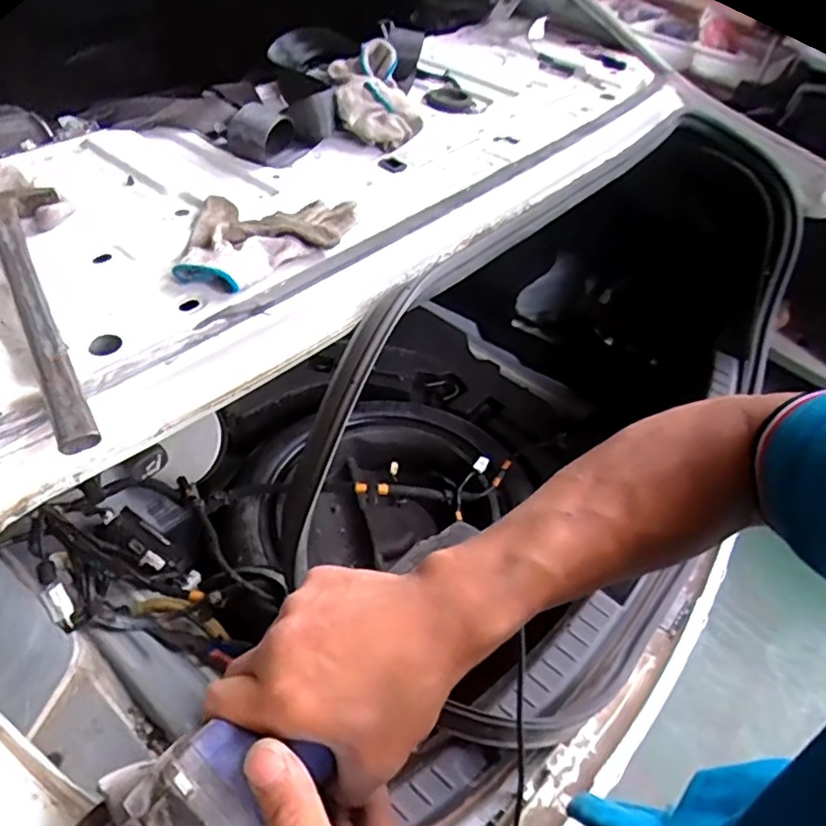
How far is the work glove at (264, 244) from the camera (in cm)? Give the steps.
Edges: (193, 221), (351, 227)
True size: about 14.4 cm
Size in pixels = sqrt((351 - 193)^2 + (227 - 221)^2) = 158 px
Focal length: about 620 px
Depth = focal length * true size / size in pixels = 620 * 14.4 / 158 = 56.5 cm
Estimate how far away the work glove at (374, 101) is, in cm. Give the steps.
Edges: (361, 46), (400, 147)
True size: about 14.2 cm
Size in pixels = sqrt((400 - 361)^2 + (147 - 46)^2) = 108 px
Depth = focal length * true size / size in pixels = 620 * 14.2 / 108 = 81.5 cm
